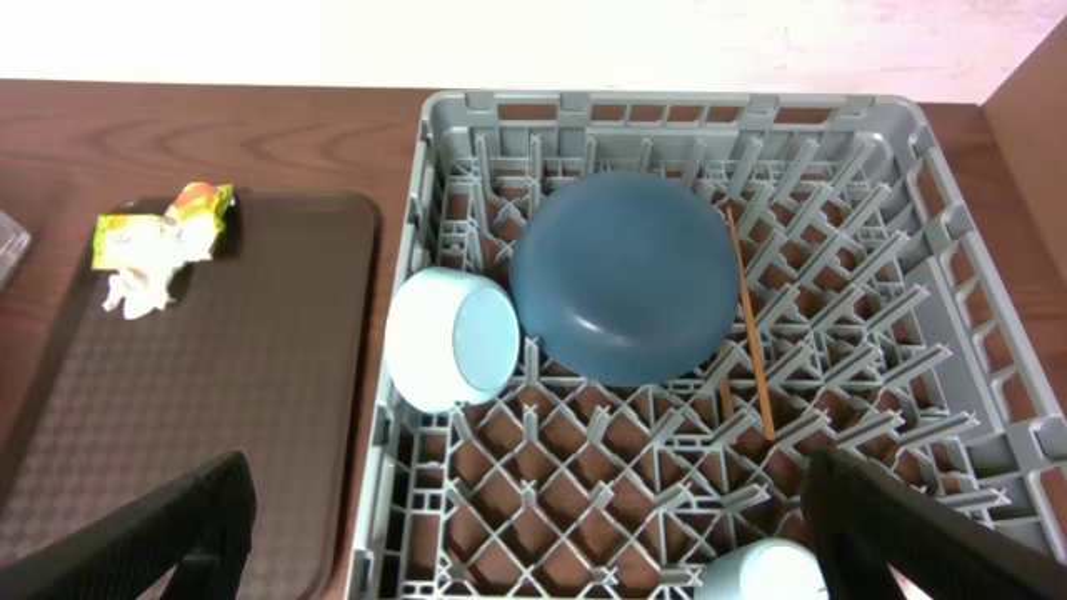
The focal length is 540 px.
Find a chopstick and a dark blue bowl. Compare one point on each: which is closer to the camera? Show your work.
Chopstick: at (754, 347), depth ≈ 48.4 cm
Dark blue bowl: at (624, 264), depth ≈ 43.3 cm
Compare the depths: 43.3 < 48.4
Answer: dark blue bowl
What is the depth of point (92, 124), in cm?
66.3
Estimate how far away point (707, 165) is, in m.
0.589
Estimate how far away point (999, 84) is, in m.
0.631
